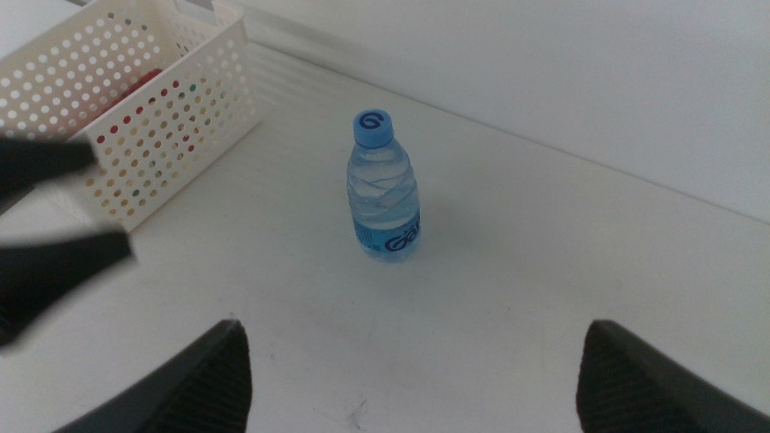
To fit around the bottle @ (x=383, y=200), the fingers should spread 5.9 centimetres.
